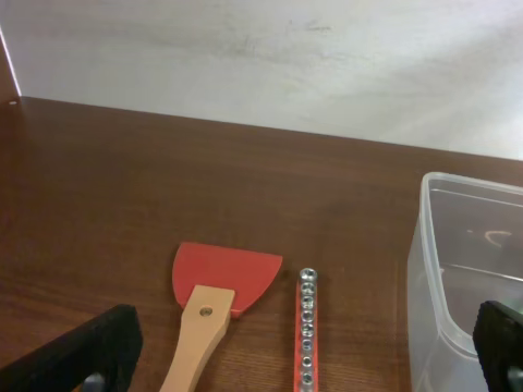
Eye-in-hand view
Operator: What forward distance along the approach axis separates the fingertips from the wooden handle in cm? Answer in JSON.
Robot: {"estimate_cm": 13.7}
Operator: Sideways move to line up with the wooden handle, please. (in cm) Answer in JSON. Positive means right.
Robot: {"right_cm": -8.1}
